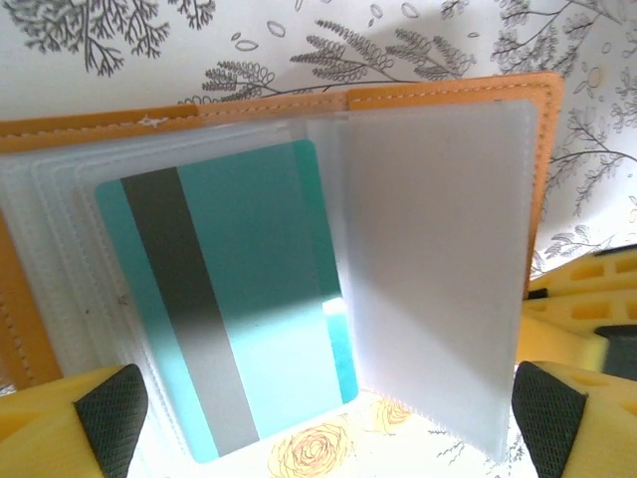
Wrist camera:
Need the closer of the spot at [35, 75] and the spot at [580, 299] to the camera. the spot at [35, 75]
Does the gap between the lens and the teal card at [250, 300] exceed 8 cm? yes
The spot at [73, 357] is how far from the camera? 9.8 cm
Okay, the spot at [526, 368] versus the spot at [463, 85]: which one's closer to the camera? the spot at [526, 368]
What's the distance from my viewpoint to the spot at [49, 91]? 9.0 cm
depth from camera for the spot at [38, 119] 9.0 cm
